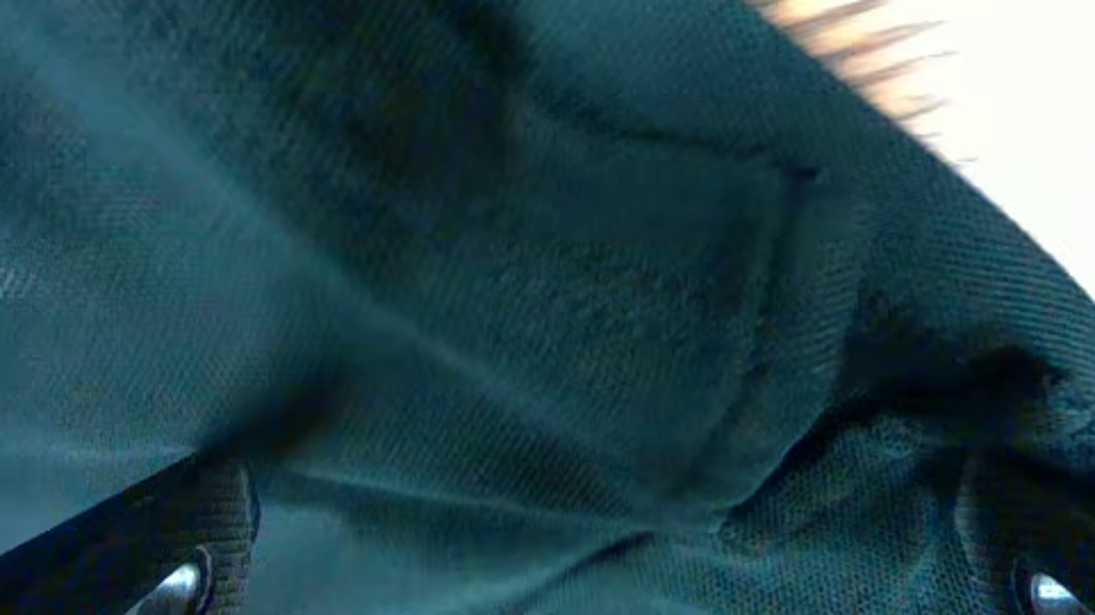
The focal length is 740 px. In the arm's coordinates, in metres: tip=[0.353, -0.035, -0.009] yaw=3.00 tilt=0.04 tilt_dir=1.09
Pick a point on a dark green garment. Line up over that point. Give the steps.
Dark green garment: pixel (347, 108)
Spot straight below the gripper: (623, 481)
Offset right in the picture ≈ -0.027 m
Offset up in the picture ≈ 0.050 m
Picture right, in the arm's axes = (cos(yaw), sin(yaw)) = (cos(3.00), sin(3.00)) = (-0.990, 0.141)
Picture up, in the arm's axes = (-sin(yaw), cos(yaw)) = (-0.141, -0.990)
Move = offset right × picture right + offset up × picture up = -0.027 × (-0.990, 0.141) + 0.050 × (-0.141, -0.990) = (0.020, -0.053) m
Target = tip + move = (0.353, -0.035) + (0.020, -0.053) = (0.373, -0.088) m
Distance to move = √(0.020² + (-0.053)²) = 0.057 m
Lined up already (within 0.02 m)? 0.057 ≥ 0.02, so no
